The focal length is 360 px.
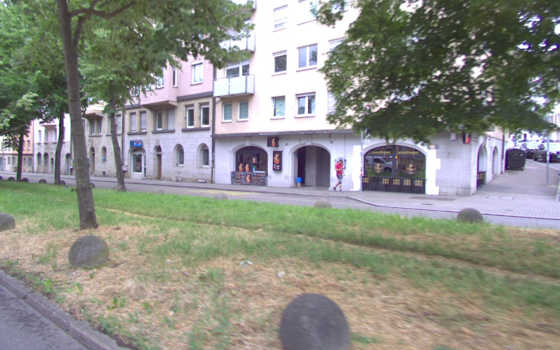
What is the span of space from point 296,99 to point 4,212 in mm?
16399

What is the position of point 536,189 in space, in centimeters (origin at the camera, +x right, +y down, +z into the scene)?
(1172, 61, 1761)

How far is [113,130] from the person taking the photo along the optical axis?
36.1 m

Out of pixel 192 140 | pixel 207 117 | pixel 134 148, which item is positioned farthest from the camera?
pixel 134 148

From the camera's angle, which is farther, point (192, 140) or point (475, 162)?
point (192, 140)

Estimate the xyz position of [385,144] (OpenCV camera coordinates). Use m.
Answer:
(5.32, -1.51, 18.86)

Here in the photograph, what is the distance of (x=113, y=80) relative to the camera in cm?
1414

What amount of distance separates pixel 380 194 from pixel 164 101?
65.5 feet

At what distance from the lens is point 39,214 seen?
8.51 meters

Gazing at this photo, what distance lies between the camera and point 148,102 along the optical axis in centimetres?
2999

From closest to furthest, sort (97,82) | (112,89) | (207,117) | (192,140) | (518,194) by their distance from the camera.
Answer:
(112,89) < (518,194) < (97,82) < (192,140) < (207,117)

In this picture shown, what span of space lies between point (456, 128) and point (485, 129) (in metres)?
0.58

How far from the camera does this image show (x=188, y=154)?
28.4 meters

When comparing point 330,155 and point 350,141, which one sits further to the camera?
point 330,155

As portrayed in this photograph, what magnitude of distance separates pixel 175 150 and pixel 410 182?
751 inches

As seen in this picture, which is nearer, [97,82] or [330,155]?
[97,82]

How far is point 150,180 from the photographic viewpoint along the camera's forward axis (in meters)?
29.7

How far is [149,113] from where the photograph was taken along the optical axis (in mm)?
31781

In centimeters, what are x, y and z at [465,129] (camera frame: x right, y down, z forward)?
(272, -66, 555)

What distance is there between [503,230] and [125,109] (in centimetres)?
1655

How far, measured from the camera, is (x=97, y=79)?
1749 centimetres

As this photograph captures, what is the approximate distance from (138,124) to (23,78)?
1400 cm

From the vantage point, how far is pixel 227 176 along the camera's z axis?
25.6 m
